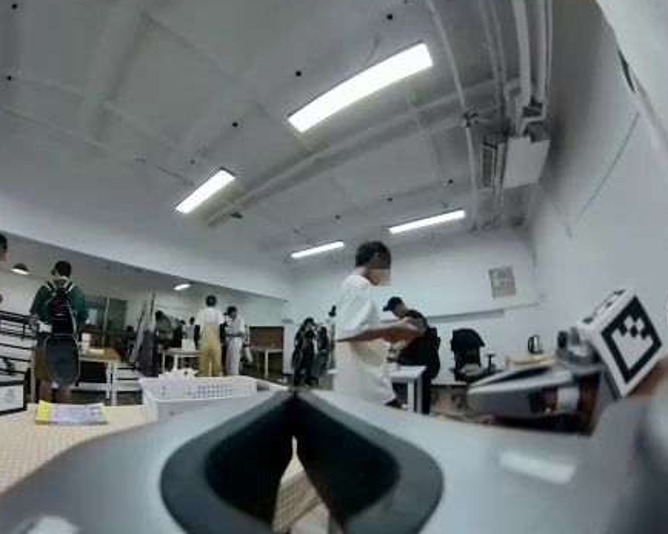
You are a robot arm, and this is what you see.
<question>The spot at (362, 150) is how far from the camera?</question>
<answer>9.3ft, roughly.</answer>
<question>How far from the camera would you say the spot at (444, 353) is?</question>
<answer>It's about 14.2ft away.</answer>
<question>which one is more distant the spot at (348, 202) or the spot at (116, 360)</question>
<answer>The spot at (348, 202) is farther.</answer>
